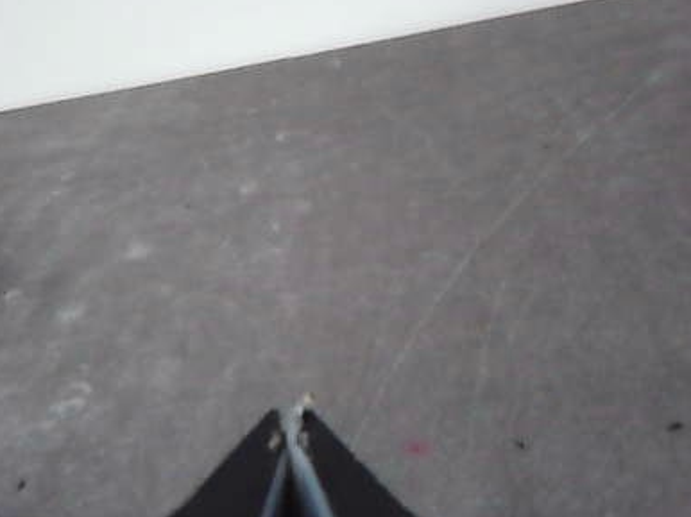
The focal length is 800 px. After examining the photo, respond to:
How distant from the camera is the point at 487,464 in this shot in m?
0.286

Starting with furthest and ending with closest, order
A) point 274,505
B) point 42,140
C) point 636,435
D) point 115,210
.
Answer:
point 42,140 → point 115,210 → point 636,435 → point 274,505

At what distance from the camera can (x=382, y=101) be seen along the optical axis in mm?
607

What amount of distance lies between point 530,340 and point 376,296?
7.9 centimetres

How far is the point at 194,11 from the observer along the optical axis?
0.729 metres

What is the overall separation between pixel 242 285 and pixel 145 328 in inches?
2.13

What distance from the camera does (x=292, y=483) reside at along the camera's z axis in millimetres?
111

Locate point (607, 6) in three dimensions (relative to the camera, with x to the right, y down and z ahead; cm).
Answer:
(21.8, -21.1, 69.8)

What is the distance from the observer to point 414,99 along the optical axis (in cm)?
59.9

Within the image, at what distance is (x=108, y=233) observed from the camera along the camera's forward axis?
499 mm

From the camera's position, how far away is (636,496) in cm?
26.5

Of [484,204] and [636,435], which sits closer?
[636,435]

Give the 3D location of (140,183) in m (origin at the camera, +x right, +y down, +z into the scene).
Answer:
(-0.143, -0.053, 0.557)

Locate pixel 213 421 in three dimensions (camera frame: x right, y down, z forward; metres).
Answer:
(-0.054, 0.068, 0.330)

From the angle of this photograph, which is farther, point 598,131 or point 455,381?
point 598,131

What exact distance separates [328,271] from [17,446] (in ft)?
0.557

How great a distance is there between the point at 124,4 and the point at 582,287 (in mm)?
531

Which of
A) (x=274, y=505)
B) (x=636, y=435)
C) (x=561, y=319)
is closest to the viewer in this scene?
(x=274, y=505)

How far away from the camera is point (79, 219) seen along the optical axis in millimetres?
525

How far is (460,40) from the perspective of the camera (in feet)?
2.286

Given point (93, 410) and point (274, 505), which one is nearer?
point (274, 505)

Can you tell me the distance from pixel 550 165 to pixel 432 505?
25.3 cm

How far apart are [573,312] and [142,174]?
340mm
